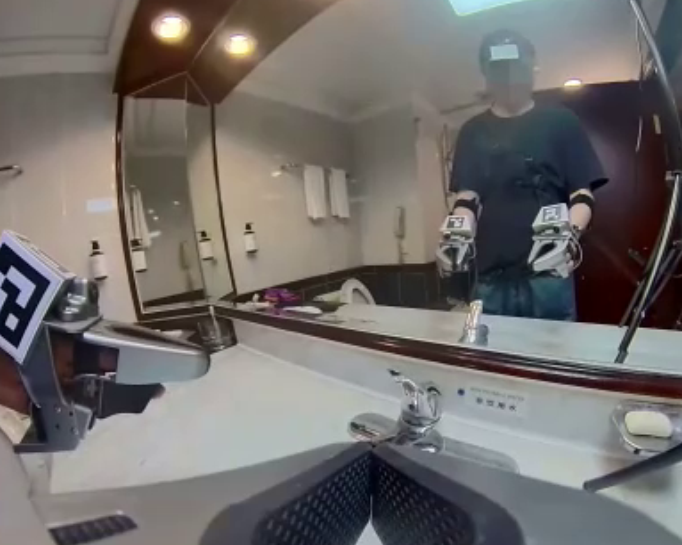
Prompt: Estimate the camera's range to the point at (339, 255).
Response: About 79 in

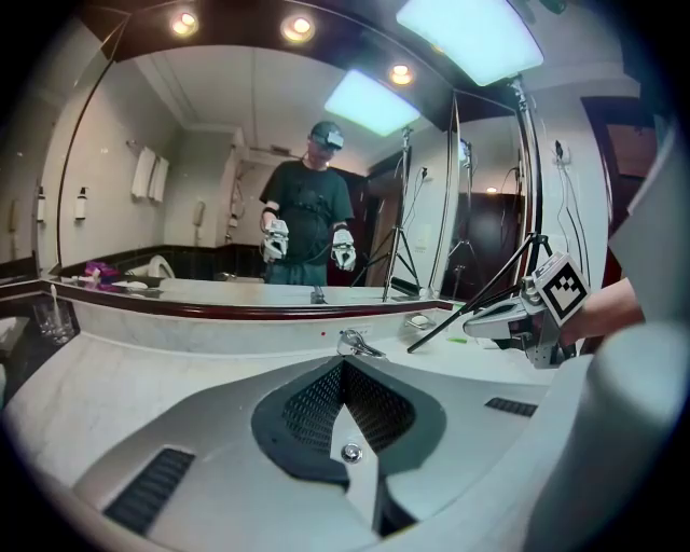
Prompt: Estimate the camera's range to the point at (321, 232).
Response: About 37 in

